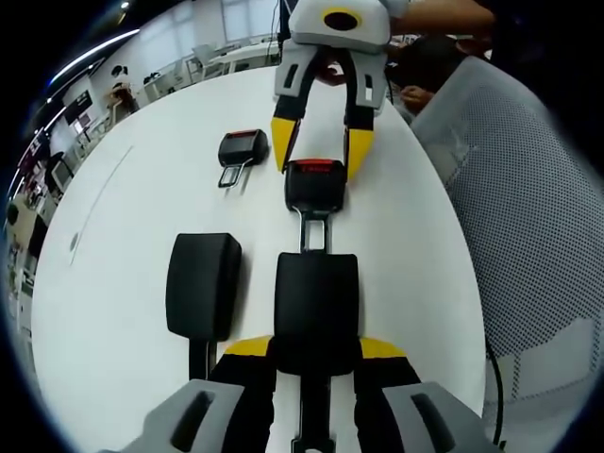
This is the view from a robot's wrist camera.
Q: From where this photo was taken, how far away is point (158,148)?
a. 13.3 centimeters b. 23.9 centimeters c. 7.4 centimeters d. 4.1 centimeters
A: b
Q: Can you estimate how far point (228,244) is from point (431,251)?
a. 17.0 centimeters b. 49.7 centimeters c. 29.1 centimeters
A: a
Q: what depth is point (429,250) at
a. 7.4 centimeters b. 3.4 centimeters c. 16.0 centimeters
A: c
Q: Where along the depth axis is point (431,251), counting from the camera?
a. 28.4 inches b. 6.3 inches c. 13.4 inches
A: b
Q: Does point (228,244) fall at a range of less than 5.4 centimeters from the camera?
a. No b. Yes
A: a
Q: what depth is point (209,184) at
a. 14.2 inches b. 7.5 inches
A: b
